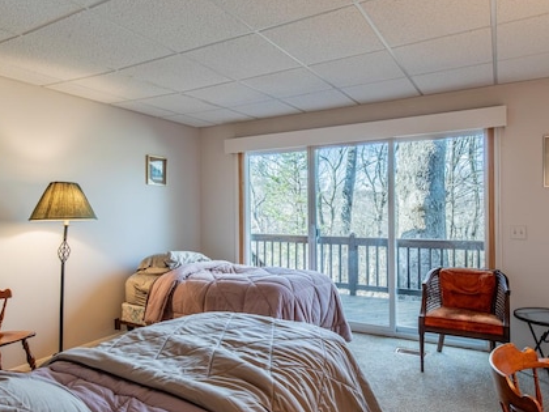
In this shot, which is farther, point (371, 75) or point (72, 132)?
point (72, 132)

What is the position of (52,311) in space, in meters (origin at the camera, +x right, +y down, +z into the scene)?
(-1.98, 0.95, 3.50)

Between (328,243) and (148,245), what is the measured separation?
2066 millimetres

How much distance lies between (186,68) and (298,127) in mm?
1719

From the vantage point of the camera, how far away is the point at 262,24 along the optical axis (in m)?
2.26

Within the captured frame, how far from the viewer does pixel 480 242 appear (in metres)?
3.47

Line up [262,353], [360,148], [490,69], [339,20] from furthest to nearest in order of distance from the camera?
[360,148] > [490,69] > [339,20] > [262,353]

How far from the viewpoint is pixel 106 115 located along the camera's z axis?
13.1 feet

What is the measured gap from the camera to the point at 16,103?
3282mm

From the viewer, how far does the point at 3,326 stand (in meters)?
3.19

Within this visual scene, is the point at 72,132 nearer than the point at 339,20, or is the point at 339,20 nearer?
the point at 339,20

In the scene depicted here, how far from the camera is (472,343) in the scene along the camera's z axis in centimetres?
345

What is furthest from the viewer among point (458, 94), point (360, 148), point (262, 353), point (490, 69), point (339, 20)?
point (360, 148)

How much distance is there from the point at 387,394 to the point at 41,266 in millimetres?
3071

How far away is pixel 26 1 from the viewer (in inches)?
81.2

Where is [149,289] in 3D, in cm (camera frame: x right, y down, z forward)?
(-121, 82, 376)

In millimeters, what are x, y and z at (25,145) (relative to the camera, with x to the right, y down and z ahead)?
(-2089, -505, 3324)

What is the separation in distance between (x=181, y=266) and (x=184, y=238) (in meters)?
1.09

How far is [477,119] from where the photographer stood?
3.32 meters

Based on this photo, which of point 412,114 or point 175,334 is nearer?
point 175,334

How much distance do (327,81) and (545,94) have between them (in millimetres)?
1881

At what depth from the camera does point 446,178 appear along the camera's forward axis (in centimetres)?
366

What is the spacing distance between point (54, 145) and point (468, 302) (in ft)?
13.0
